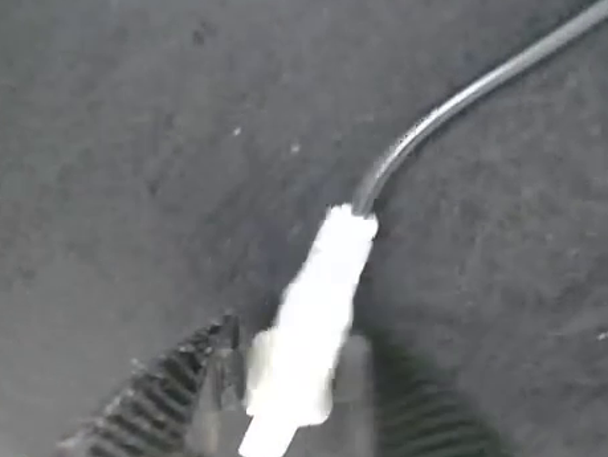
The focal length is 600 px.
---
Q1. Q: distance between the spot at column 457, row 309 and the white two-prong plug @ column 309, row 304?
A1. 1.2 inches

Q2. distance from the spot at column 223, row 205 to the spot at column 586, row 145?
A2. 2.5 inches

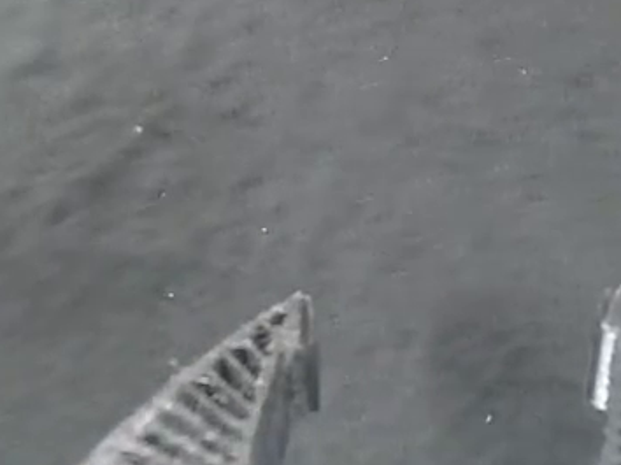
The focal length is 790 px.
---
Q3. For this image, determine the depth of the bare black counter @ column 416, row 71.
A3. 7.1 inches

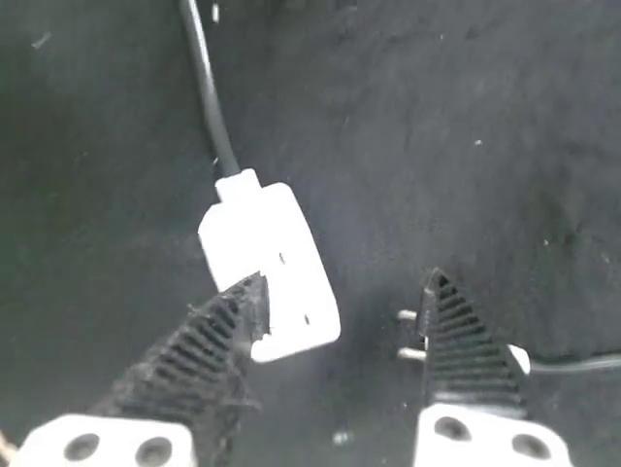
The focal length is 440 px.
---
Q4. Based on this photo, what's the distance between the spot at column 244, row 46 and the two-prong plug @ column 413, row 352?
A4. 4.5 inches

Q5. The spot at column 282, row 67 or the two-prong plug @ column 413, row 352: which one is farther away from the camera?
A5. the two-prong plug @ column 413, row 352

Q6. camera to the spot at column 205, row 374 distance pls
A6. 3.6 inches

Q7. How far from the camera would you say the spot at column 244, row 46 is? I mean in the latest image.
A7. 4.9 inches

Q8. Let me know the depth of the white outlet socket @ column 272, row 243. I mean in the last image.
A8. 5.5 inches

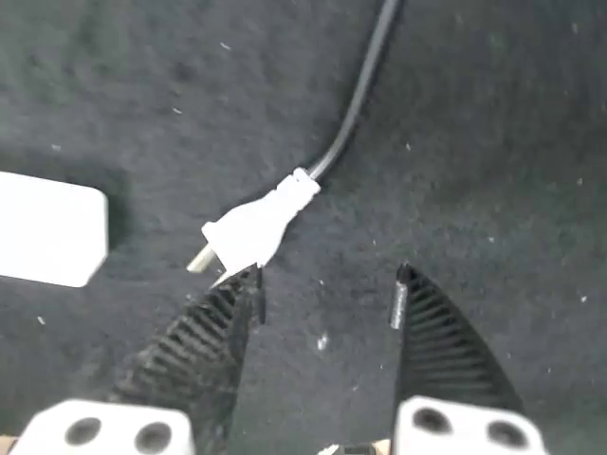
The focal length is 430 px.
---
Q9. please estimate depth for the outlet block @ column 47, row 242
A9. 5.8 inches

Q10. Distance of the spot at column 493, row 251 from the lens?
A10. 5.8 inches

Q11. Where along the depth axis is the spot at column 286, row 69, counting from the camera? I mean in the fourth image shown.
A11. 4.9 inches

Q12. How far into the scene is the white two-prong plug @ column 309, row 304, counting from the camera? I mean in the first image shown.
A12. 4.4 inches

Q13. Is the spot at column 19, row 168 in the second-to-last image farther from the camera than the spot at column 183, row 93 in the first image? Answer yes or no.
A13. yes

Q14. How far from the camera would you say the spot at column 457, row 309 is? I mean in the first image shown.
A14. 4.7 inches

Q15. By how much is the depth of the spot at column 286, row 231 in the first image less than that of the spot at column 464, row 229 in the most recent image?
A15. 1.2 inches

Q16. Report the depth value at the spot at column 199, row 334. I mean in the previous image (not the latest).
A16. 3.9 inches

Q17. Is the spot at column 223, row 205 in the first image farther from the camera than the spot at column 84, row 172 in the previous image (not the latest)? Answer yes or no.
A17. no

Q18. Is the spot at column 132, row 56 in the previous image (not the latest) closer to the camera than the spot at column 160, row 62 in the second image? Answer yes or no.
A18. yes

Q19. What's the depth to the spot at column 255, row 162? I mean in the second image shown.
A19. 7.1 inches

